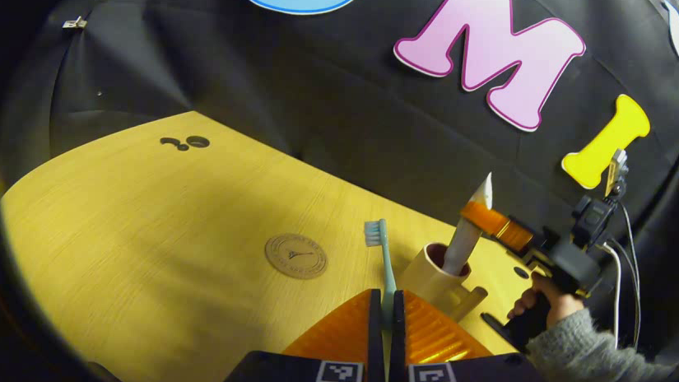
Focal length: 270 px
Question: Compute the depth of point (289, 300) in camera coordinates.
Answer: about 28.7 cm

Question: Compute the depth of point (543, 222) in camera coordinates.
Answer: about 55.2 cm

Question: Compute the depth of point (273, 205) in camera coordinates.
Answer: about 44.0 cm

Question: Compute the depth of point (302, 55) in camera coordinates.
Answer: about 44.1 cm

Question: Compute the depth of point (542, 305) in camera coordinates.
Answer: about 18.7 cm

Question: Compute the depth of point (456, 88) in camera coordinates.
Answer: about 41.6 cm

